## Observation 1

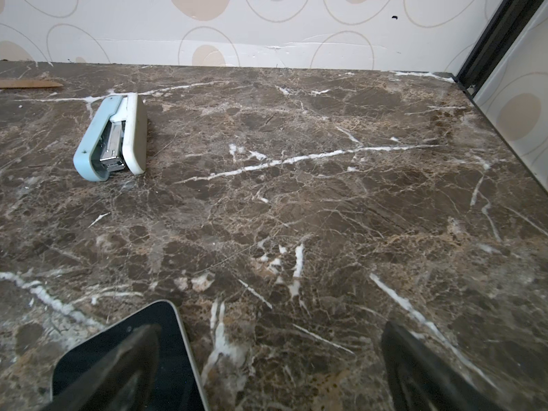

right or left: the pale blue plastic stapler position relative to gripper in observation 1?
Left.
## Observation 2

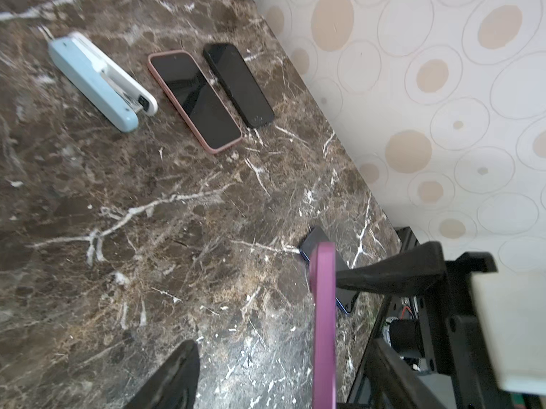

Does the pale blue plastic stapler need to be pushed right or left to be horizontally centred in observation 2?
Right.
